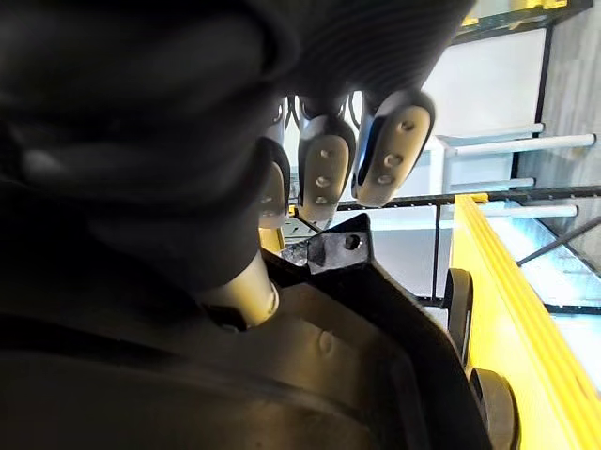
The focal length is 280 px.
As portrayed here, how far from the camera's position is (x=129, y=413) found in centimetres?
8.6

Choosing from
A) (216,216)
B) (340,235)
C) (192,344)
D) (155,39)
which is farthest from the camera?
(340,235)

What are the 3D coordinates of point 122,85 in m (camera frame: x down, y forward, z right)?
(-0.022, 0.041, -0.024)

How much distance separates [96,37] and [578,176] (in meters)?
1.88

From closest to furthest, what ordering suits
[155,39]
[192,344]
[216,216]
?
[155,39]
[216,216]
[192,344]

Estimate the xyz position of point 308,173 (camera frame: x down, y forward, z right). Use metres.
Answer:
(-0.024, 0.111, 0.007)

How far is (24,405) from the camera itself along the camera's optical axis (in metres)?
0.07

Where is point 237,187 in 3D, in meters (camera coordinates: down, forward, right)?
(-0.010, 0.061, -0.012)

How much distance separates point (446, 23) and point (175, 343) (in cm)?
11.3

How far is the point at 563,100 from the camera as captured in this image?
4.591 ft

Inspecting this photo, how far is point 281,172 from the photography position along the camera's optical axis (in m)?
0.10

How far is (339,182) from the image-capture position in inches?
4.51

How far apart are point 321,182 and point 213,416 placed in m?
0.10

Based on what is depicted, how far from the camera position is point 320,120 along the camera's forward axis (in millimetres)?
94

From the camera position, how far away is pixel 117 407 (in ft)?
0.27

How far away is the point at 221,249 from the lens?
7.0 centimetres

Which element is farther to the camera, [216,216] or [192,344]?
[192,344]

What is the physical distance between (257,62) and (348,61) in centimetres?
2.3

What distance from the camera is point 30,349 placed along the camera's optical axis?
68 millimetres

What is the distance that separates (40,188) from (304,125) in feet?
0.25

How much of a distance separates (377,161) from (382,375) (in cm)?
12.9

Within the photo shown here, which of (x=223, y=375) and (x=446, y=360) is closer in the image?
(x=223, y=375)

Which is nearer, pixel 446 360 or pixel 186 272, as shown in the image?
pixel 186 272
